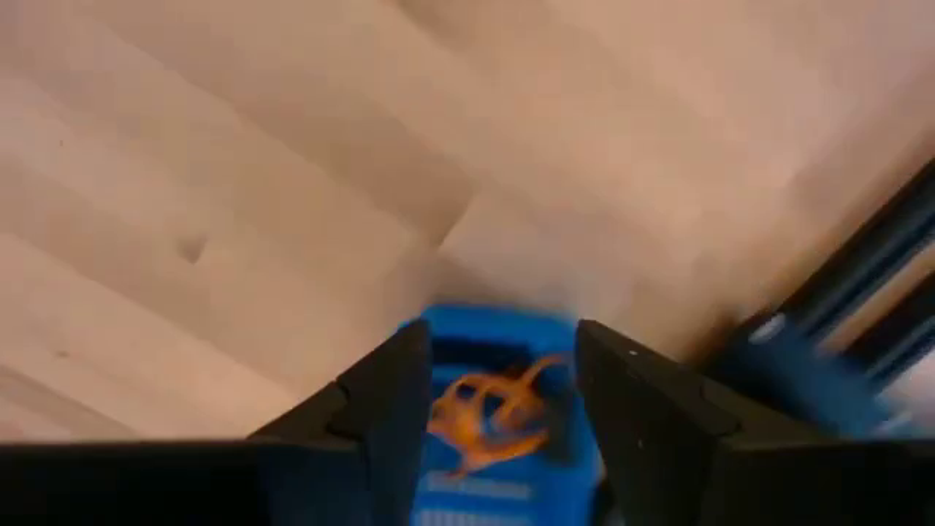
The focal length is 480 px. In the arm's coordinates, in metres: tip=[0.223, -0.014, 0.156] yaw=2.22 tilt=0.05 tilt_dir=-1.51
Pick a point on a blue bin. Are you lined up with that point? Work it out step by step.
Blue bin: pixel (478, 490)
Going straight down, the gripper lands at: (498, 197)
Offset right in the image ≈ -0.009 m
Offset up in the image ≈ -0.198 m
Image right, in the arm's axes = (cos(yaw), sin(yaw)) = (cos(2.22), sin(2.22)) = (-0.605, 0.797)
Image up, in the arm's axes = (-sin(yaw), cos(yaw)) = (-0.797, -0.605)
Move = offset right × image right + offset up × image up = -0.009 × (-0.605, 0.797) + (-0.198) × (-0.797, -0.605) = (0.163, 0.113) m
Goal = tip + move = (0.223, -0.014) + (0.163, 0.113) = (0.386, 0.099) m
Length of the move = √(0.163² + 0.113²) = 0.198 m
Lined up (within 0.02 m)? 0.198 ≥ 0.02, so no
